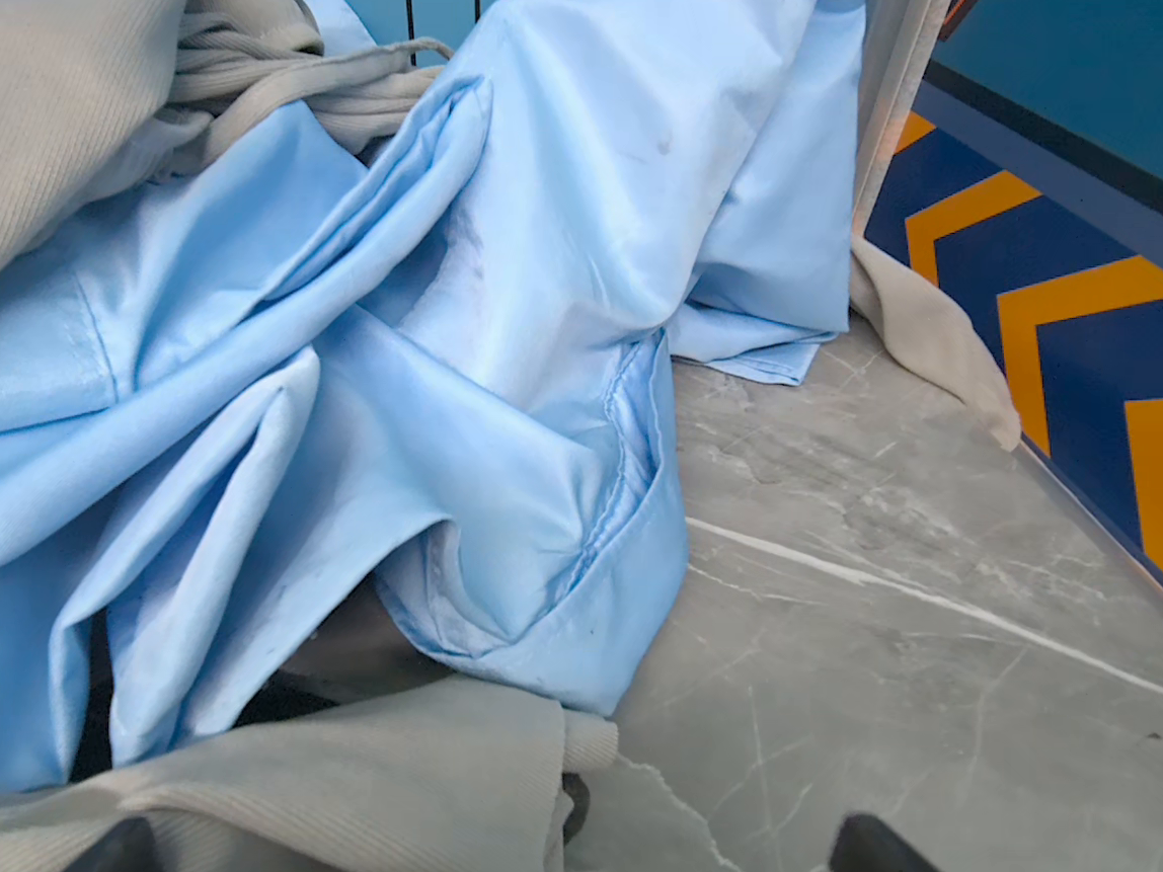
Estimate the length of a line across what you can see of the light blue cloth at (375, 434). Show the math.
True size ≈ 14.4 cm
Edges: (224, 156), (510, 683)
Size in the image = sqrt((510 - 224)^2 + (683 - 156)^2) = 600 px
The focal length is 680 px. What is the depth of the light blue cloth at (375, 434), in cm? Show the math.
Depth = focal length * true size / size in the image = 680 * 14.4 / 600 = 16.3 cm
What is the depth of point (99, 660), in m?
0.140
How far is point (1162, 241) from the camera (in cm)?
27.6
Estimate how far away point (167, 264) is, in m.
0.159
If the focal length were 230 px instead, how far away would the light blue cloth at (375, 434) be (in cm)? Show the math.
Depth = focal length * true size / size in the image = 230 * 14.4 / 600 = 5.5 cm
